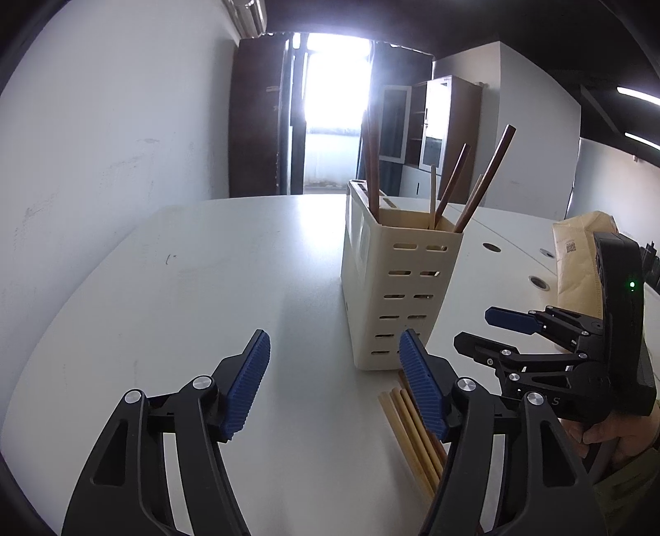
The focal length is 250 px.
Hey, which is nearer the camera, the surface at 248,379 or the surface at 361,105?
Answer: The surface at 248,379.
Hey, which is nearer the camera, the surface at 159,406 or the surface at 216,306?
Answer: The surface at 159,406.
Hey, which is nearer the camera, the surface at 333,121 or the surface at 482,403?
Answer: The surface at 482,403.
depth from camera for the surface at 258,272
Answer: About 43.4 cm.
